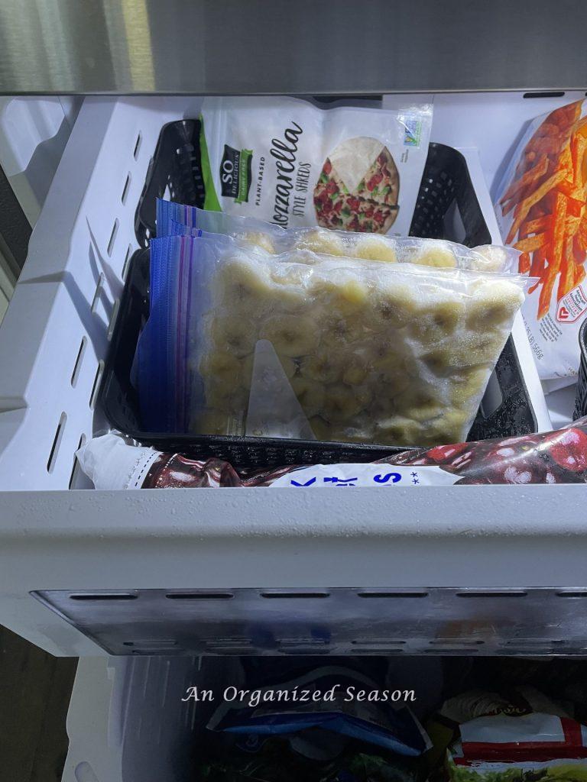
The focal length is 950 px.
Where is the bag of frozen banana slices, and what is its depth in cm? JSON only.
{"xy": [317, 342], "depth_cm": 68.1}
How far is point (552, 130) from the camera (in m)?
0.808
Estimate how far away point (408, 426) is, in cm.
70.4
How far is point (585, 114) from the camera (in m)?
0.774
